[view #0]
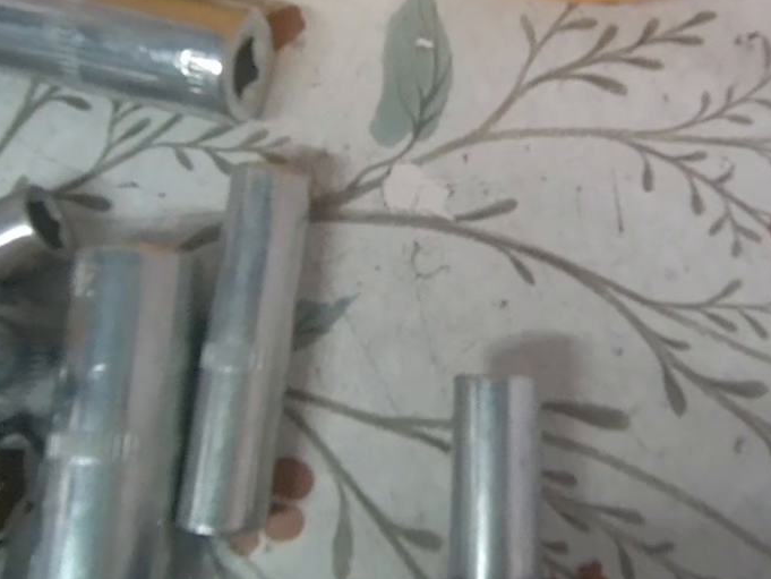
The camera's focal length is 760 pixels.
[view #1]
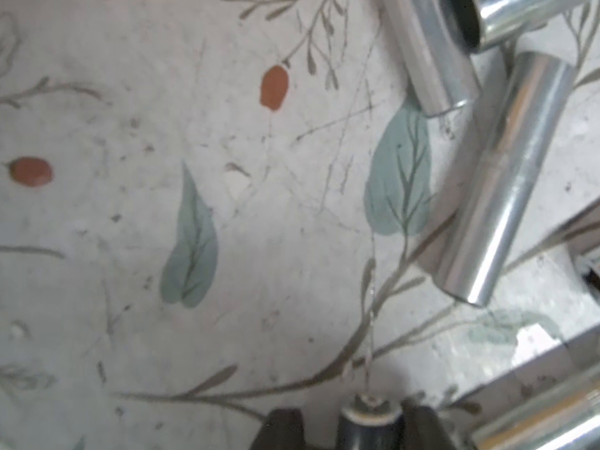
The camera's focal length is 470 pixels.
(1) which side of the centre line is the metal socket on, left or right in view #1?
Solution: Right.
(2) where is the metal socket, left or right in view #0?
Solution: Left.
